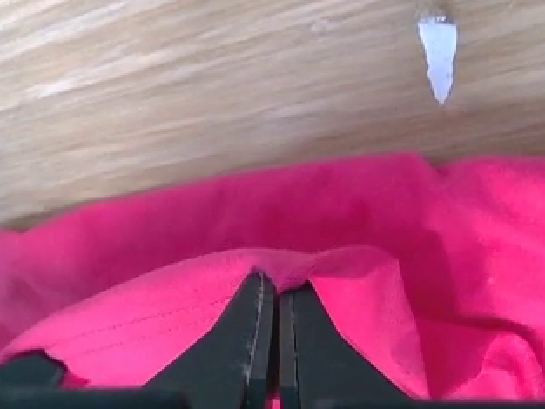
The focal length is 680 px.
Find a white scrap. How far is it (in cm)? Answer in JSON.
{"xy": [436, 30], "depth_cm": 18.2}
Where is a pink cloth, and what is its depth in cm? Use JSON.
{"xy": [486, 277], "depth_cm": 18.4}
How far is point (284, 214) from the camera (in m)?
0.213
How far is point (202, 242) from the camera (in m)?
0.233
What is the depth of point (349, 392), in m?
0.083
